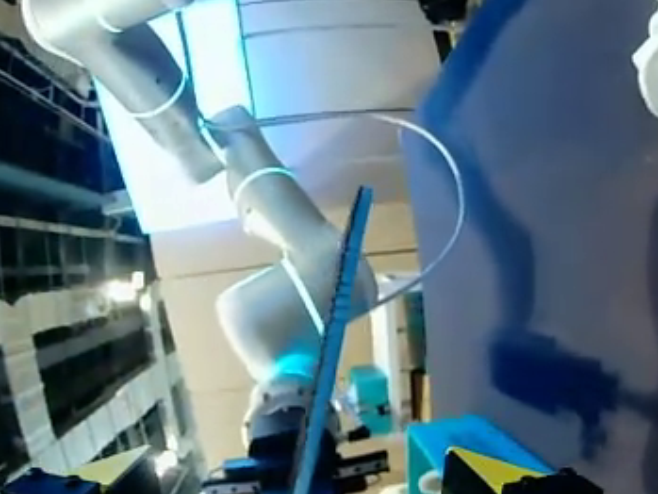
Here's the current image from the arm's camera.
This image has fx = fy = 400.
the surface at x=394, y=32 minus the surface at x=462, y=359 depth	1.37 metres
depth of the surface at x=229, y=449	2.40 metres
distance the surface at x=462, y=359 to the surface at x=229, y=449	2.23 metres
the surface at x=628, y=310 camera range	0.29 metres
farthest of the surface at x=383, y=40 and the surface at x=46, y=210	the surface at x=46, y=210
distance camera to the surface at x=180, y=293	2.23 metres
